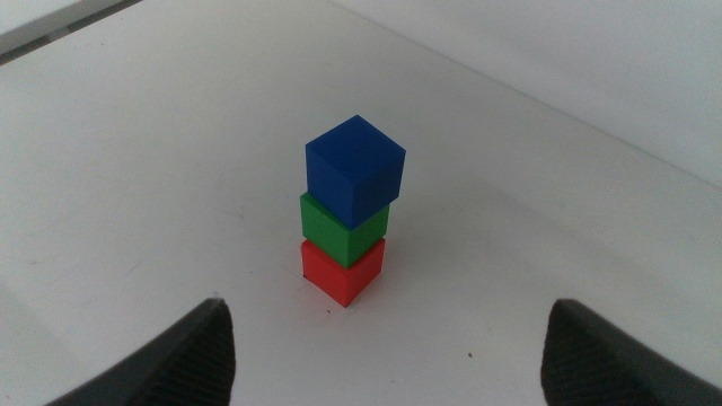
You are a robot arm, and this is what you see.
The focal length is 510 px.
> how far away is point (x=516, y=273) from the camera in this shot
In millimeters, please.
470
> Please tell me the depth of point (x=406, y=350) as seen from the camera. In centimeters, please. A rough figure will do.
42
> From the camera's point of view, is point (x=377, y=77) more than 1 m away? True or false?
false
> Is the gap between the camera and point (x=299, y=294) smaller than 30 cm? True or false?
false
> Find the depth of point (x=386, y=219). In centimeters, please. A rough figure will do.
40
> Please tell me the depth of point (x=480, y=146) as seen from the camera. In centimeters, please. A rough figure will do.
57
